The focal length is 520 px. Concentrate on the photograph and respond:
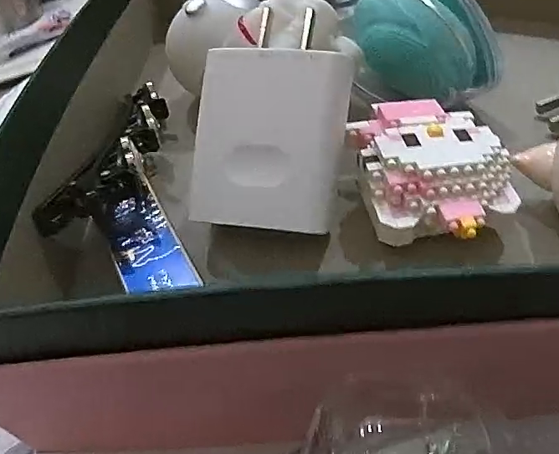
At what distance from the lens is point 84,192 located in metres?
0.138

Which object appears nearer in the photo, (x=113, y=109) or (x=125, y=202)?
(x=125, y=202)

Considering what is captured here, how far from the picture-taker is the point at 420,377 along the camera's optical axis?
0.088 m

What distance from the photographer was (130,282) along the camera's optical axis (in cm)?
12.9

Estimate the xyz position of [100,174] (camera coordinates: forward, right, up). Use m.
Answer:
(0.140, -0.051, 0.017)

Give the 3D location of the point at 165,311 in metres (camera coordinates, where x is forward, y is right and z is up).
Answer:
(0.077, -0.018, -0.012)

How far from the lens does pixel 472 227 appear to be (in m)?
0.125

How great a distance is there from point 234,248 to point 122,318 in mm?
74

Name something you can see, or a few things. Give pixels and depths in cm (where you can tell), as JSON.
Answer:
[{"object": "clear shell", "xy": [418, 28]}, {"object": "white charger", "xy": [264, 145], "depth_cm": 13.4}, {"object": "dark-rimmed box", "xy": [385, 299], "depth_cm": 7.6}]

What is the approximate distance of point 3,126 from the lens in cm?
11.8

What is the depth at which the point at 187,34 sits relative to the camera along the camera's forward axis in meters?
0.170

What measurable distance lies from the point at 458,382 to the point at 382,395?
1.6 cm

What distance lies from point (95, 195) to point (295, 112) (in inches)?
2.29

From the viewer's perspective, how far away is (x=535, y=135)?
18.1 cm

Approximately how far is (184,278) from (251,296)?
0.056 meters

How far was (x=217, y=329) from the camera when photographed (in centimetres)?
8.0

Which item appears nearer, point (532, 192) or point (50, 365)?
point (50, 365)

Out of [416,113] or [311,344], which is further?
[416,113]
